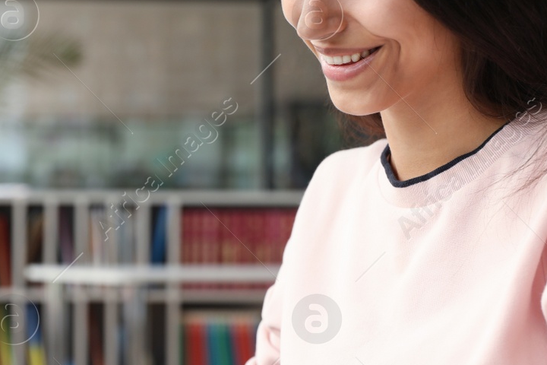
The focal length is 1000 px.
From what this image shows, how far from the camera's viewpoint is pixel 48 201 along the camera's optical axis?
3.99 m

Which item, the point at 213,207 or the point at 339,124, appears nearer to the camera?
the point at 339,124

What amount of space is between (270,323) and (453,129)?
13.6 inches

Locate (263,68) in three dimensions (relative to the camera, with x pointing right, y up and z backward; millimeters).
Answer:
(-58, 623, -5517)

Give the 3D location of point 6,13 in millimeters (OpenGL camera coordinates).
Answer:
(-1334, 848, -4908)

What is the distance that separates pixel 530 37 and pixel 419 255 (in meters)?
0.25

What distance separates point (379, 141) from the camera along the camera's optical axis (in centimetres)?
132

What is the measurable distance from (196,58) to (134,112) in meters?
0.60

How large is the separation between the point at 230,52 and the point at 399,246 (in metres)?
4.90

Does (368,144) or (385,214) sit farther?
(368,144)

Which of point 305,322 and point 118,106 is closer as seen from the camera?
point 305,322

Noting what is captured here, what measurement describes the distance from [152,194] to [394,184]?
3.12m

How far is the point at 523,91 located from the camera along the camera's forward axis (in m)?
1.11

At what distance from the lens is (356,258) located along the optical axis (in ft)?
3.82

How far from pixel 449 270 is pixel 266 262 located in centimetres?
314

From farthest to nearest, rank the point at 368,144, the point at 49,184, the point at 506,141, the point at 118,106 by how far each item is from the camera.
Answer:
the point at 118,106 → the point at 49,184 → the point at 368,144 → the point at 506,141

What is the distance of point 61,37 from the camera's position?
5.19 metres

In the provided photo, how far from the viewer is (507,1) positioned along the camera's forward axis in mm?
1051

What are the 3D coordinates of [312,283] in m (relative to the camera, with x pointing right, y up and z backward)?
(0.05, -0.12, -1.22)

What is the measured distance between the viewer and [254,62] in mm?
5856

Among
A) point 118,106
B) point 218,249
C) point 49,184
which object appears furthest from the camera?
point 118,106

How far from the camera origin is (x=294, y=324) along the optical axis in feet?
3.96

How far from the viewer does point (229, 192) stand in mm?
4619
